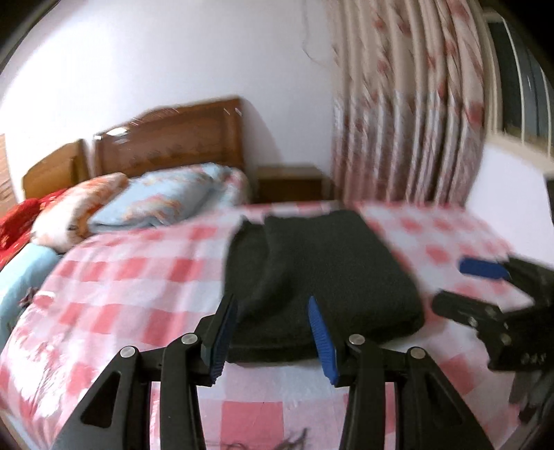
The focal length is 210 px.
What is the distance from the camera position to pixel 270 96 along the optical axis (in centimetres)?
139.4

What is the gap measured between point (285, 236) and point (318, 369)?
166 millimetres

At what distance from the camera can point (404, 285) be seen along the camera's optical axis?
183 mm

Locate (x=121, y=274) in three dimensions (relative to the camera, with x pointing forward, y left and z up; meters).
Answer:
(0.310, 0.275, -0.061)

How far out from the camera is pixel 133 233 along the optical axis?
443mm

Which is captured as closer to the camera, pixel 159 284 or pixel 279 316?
pixel 279 316

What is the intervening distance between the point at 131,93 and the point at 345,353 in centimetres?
219.1

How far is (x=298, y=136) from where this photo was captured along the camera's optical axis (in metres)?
1.578

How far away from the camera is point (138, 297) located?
0.876 ft

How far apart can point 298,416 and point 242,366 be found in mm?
78

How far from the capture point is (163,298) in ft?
0.880

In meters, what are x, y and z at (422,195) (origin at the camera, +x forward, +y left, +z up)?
(0.603, -0.526, 0.160)

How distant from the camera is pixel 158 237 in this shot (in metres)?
0.404

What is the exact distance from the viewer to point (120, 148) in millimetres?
1402

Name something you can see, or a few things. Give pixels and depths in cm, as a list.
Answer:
- folded dark garment (322, 277): 20.4 cm
- bed (139, 277): 30.4 cm

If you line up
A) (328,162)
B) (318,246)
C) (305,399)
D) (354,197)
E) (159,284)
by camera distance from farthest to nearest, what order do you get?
1. (328,162)
2. (354,197)
3. (159,284)
4. (318,246)
5. (305,399)

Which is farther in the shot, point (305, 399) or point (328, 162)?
point (328, 162)

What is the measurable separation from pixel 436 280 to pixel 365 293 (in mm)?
192
